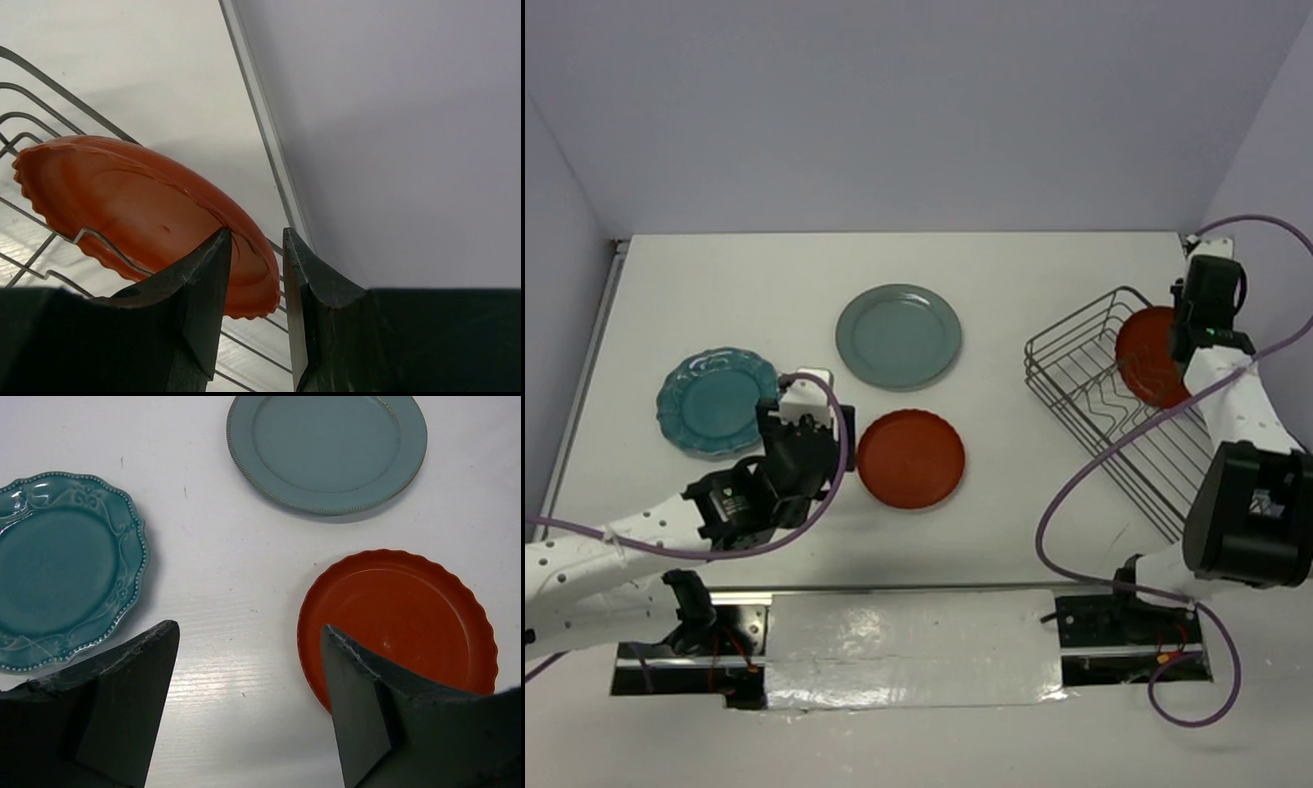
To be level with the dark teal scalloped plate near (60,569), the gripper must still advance 133 millimeters.
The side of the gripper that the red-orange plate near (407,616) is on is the right.
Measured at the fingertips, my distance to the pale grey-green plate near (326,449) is 280 millimeters.
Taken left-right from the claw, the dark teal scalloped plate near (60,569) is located 191 millimeters to the left.
